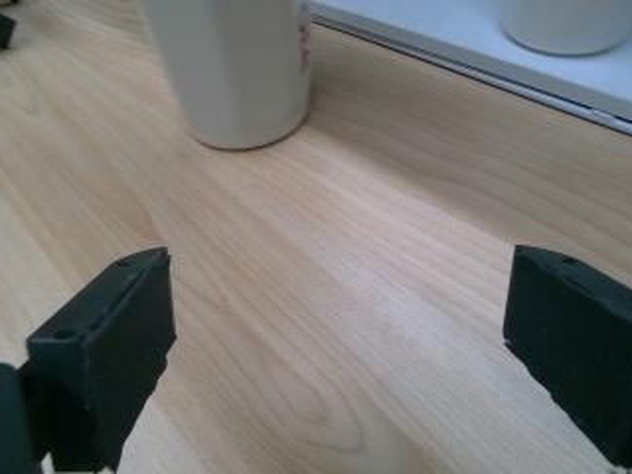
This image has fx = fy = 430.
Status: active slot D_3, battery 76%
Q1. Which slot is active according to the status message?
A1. Slot D_3

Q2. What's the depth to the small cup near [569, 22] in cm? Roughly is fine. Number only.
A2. 22

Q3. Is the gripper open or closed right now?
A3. It is open.

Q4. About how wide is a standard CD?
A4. About 12 centimetres

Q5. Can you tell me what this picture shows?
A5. Two black gripper fingers are over a light wood-grain surface, with a white cup-like object with red markings behind them and another white round object on a pale flat surface at the upper right.

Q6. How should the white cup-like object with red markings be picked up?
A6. Grip it gently around its sides and keep it upright in case there is something inside.

